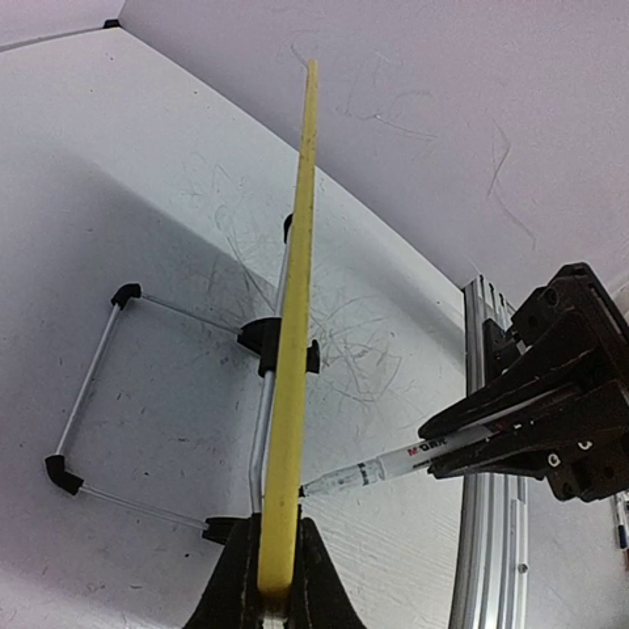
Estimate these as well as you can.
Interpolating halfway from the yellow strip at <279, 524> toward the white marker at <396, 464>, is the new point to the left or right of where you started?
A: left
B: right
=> B
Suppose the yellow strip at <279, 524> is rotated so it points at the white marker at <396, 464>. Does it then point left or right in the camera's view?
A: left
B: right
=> B
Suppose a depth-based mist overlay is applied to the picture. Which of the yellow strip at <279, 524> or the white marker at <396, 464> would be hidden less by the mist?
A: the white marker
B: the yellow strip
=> B
